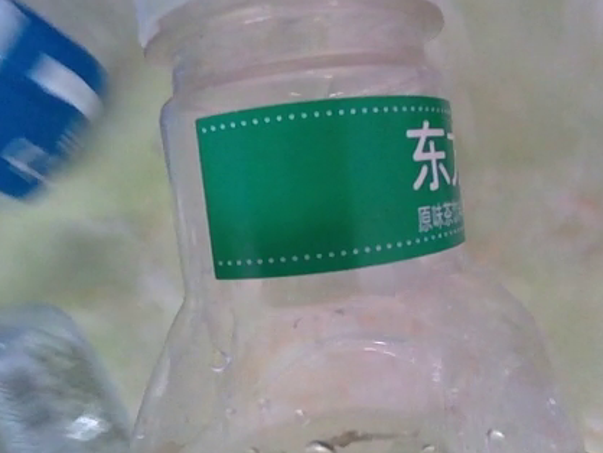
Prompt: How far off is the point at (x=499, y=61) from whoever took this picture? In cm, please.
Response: Roughly 19.0 centimeters.

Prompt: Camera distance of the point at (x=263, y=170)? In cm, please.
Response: Around 7.0 centimeters.

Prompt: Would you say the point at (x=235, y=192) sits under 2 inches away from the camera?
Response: No.

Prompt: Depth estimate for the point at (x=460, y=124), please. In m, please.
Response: Estimated at 0.188 meters.

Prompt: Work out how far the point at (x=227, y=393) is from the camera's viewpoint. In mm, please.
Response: 68 millimeters, roughly.

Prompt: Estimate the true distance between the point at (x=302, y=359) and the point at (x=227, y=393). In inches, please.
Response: It comes to 0.4 inches.

